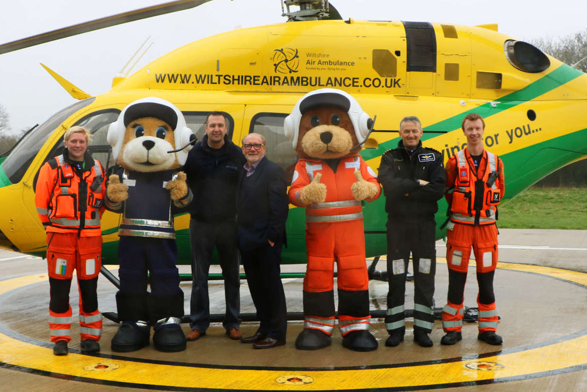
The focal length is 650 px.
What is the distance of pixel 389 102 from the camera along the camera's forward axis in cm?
647

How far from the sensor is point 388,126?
6.35m

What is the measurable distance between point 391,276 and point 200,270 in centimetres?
162

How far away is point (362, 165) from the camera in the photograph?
5.37m

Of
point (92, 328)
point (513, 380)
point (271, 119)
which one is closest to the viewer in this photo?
point (513, 380)

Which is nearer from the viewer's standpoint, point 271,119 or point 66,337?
point 66,337

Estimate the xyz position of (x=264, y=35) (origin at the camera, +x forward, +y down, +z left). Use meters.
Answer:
(6.49, -1.61, 0.29)

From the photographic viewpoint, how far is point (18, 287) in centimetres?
834

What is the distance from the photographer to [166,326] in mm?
5247

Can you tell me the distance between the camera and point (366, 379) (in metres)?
4.49

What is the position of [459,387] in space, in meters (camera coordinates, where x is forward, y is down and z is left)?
(4.30, 1.26, -1.09)

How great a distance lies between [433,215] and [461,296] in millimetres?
702

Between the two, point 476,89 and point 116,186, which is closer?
point 116,186

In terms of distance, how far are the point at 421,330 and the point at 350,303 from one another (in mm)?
649

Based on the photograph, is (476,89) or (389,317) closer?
(389,317)

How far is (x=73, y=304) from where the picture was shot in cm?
735

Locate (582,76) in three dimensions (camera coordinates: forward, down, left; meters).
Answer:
(7.05, -1.29, -3.11)

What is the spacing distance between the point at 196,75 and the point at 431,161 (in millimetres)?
2549

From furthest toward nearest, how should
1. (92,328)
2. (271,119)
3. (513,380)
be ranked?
1. (271,119)
2. (92,328)
3. (513,380)

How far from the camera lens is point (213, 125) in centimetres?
533

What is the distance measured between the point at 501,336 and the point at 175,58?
4.06 metres

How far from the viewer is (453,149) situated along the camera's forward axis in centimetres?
647

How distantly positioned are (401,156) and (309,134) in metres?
0.81
